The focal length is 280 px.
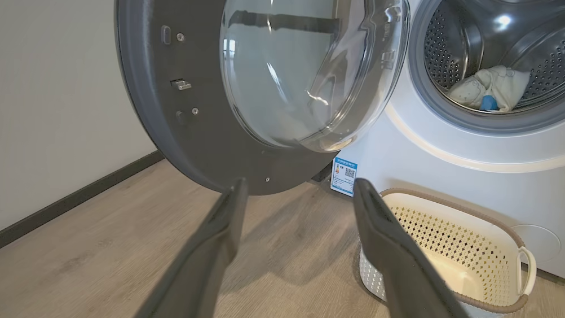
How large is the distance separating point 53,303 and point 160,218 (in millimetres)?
300

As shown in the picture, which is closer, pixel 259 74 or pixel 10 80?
pixel 259 74

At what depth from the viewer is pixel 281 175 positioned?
468 mm

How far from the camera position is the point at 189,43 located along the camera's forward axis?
267 mm

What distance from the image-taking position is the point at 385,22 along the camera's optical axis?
39.3 centimetres

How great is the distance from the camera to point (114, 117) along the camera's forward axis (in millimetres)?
934

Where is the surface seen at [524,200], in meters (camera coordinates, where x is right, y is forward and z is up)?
(0.489, 0.520, -0.085)

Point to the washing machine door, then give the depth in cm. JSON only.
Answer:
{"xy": [179, 35], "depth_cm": 25.5}

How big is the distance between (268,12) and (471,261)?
2.169 feet

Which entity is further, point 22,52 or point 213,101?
point 22,52

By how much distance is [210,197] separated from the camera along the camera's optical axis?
0.920m

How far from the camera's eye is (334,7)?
378 millimetres

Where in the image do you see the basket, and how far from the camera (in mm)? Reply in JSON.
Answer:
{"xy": [452, 221], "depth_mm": 603}

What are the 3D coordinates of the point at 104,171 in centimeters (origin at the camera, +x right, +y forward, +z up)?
(-60.6, 97.6, -4.4)

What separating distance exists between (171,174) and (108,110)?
29.4 centimetres

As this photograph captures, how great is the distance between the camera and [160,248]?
0.766 metres

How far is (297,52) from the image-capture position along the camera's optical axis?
0.372m

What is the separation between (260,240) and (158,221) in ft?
1.074

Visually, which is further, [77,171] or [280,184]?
[77,171]
